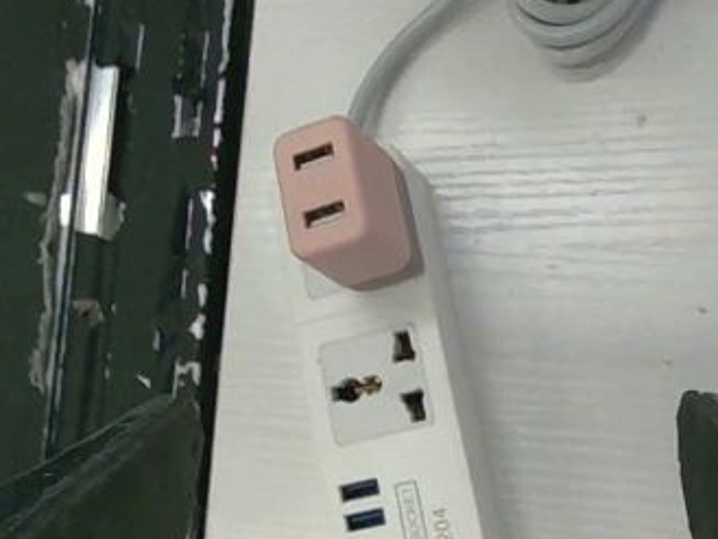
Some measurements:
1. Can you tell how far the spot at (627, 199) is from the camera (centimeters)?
31.9 centimeters
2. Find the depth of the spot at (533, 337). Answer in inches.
12.6 inches
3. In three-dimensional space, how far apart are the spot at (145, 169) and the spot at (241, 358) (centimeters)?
8.8 centimeters
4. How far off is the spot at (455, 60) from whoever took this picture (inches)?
13.8 inches
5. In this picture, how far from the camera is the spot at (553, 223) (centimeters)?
32.5 centimeters
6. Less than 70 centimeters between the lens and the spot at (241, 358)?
yes
